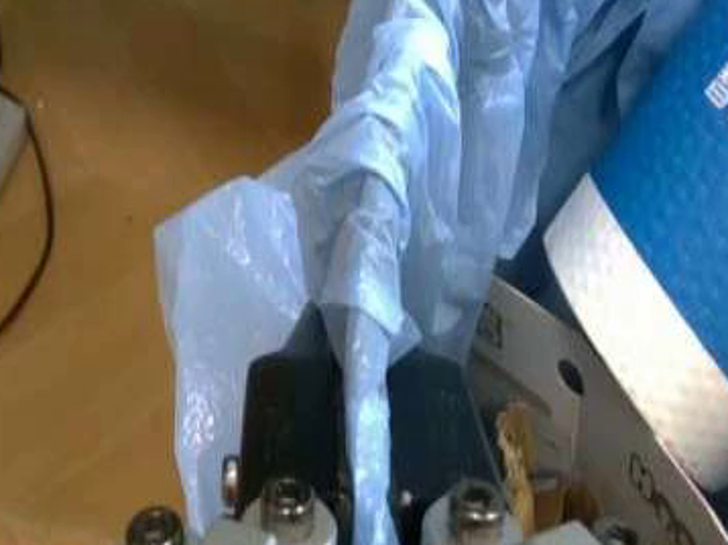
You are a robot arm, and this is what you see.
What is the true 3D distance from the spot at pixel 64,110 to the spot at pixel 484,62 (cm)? 94.2
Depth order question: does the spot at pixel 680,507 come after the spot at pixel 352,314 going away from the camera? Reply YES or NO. YES
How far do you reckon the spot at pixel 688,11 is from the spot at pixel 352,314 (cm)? 9.6
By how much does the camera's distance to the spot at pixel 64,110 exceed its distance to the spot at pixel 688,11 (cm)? 78.7
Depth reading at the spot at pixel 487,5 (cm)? 12.3
